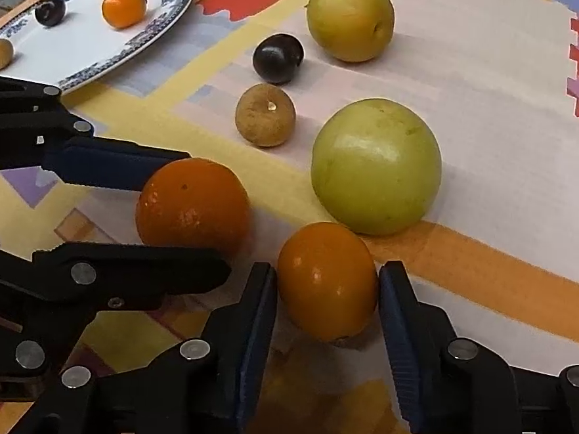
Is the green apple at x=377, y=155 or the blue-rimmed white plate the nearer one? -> the green apple
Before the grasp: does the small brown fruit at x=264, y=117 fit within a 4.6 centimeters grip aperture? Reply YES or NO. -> YES
